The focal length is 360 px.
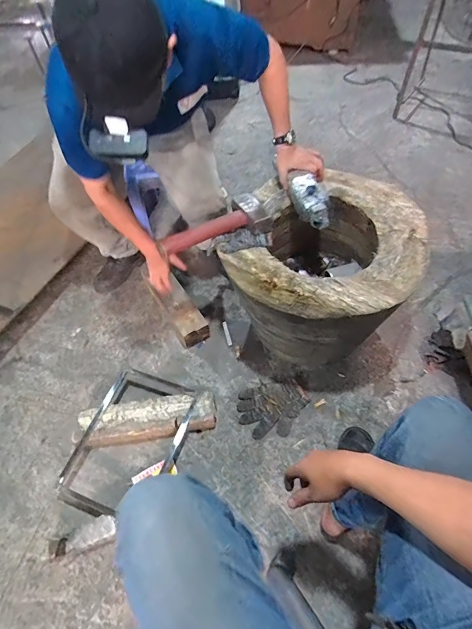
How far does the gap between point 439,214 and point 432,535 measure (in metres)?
1.54

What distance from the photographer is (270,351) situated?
3.894 feet

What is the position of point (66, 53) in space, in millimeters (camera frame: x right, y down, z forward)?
(-265, -408, 570)

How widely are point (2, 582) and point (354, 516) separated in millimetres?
831

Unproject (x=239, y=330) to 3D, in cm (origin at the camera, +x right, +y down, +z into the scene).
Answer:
(1.3, 5.4, 125.7)

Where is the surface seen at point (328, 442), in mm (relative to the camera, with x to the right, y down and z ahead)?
(259, 357, 1015)

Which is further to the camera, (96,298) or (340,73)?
(340,73)

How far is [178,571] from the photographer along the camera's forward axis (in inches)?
14.36

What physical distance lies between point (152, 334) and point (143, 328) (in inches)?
1.76

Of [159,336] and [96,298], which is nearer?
[159,336]

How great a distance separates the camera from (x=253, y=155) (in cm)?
183.2

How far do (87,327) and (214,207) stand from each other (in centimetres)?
62.7

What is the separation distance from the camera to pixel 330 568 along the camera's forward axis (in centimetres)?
84.7

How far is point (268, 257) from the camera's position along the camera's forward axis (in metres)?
0.92

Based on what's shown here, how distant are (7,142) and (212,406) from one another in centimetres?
212.6

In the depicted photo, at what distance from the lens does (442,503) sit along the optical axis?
0.42 metres

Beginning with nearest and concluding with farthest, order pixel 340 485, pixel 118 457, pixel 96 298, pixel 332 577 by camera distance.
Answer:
pixel 340 485, pixel 332 577, pixel 118 457, pixel 96 298

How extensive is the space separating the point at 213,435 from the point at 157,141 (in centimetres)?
88.7

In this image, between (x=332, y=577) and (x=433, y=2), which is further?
(x=433, y=2)

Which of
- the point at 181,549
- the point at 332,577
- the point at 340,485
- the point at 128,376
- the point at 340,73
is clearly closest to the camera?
the point at 181,549

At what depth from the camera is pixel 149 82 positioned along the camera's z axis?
2.004ft

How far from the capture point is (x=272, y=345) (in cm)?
112.5

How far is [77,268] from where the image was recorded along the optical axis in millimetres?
1490
